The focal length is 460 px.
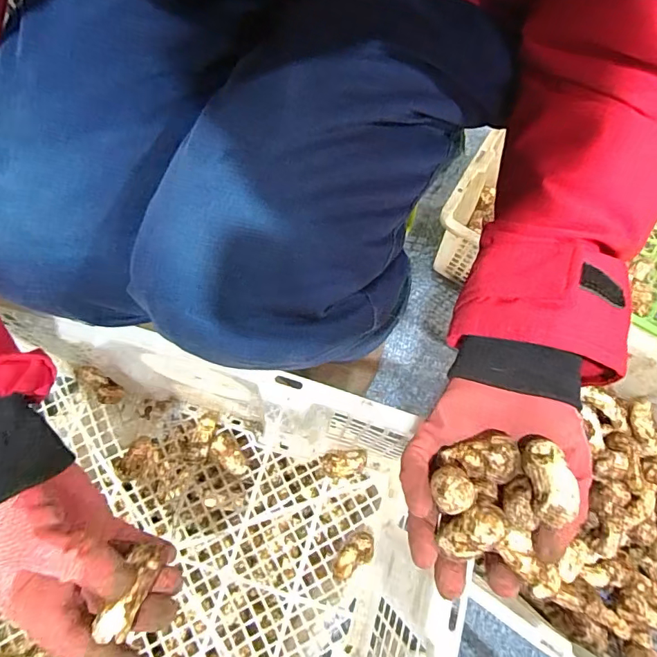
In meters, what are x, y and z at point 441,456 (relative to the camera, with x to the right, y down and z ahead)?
(0.072, 0.081, 0.294)

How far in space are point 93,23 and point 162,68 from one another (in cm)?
4.1

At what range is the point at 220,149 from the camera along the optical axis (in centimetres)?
23.1

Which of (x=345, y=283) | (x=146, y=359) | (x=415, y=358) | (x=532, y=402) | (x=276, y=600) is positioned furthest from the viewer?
(x=415, y=358)

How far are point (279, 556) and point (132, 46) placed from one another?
17.13 inches

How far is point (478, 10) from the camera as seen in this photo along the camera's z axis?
0.964ft

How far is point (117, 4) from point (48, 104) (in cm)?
7.7

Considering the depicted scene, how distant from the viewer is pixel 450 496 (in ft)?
0.818

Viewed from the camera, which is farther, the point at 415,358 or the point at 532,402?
the point at 415,358

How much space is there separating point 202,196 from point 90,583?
0.225 meters

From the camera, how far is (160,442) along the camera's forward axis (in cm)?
47.5

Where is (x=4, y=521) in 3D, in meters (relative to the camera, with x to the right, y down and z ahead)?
(-0.176, 0.105, 0.251)

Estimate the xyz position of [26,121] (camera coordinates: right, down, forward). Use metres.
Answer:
(-0.166, -0.114, 0.255)

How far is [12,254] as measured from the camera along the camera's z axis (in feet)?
0.847

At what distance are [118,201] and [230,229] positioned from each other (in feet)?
0.325

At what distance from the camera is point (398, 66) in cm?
26.4

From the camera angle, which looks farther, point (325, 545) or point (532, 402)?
point (325, 545)

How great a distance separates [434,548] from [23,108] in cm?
34.1

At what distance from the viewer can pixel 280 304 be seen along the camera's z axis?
9.21 inches

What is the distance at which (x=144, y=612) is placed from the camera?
285 mm

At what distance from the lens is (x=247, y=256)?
0.726 feet

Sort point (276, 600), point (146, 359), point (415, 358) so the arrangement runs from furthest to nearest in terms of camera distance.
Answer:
point (415, 358), point (276, 600), point (146, 359)

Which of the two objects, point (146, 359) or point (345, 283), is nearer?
point (345, 283)
